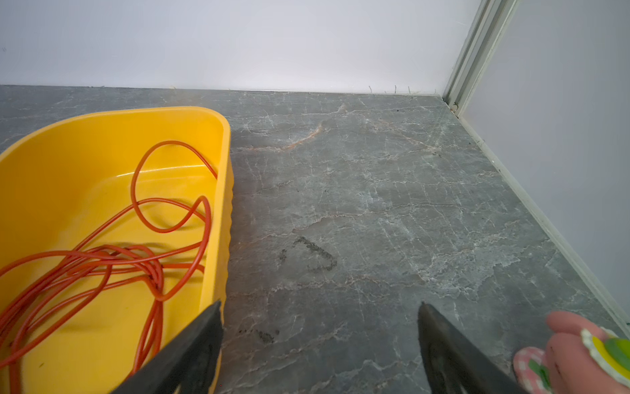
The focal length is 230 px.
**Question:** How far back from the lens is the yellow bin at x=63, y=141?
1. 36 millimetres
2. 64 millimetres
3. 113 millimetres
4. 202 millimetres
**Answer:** 4.

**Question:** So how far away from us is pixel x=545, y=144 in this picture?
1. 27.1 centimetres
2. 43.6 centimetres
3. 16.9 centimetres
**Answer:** 1.

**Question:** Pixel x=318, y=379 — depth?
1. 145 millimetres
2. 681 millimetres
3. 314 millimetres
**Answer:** 1.

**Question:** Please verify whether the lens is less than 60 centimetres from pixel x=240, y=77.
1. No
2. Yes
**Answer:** 2.

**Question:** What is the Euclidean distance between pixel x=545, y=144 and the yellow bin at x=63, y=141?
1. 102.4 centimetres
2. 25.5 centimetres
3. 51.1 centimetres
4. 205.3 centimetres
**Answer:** 3.

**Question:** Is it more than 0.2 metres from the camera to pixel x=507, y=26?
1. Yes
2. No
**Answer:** 1.

